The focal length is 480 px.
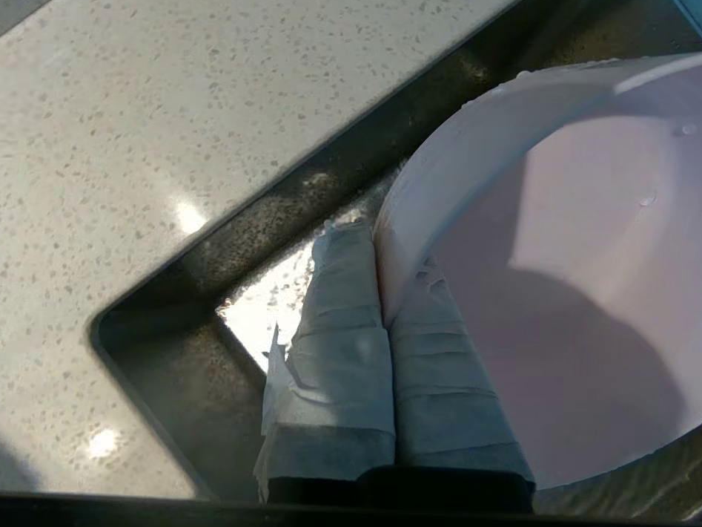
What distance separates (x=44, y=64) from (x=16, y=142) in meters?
0.047

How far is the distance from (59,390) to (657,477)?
57.5 cm

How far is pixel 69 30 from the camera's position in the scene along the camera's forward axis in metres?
0.261

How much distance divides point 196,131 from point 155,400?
15.9 centimetres

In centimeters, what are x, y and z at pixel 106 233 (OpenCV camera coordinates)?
(-13.7, -1.7, 26.0)

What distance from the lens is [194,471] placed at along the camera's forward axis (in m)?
0.261

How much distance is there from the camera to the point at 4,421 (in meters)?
0.251

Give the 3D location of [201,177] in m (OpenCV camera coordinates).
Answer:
(-0.085, -0.048, 0.265)

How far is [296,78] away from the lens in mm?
270

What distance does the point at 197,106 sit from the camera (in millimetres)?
265

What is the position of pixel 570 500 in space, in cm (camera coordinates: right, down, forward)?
(22.8, 24.7, 50.4)

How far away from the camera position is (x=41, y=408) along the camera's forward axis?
254 mm

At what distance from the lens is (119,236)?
26.0 centimetres

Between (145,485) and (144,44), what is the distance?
9.73 inches

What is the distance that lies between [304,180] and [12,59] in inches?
7.09

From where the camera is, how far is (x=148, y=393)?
0.894ft

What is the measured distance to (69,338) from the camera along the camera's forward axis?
10.08 inches

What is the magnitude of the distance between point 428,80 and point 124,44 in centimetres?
18.1
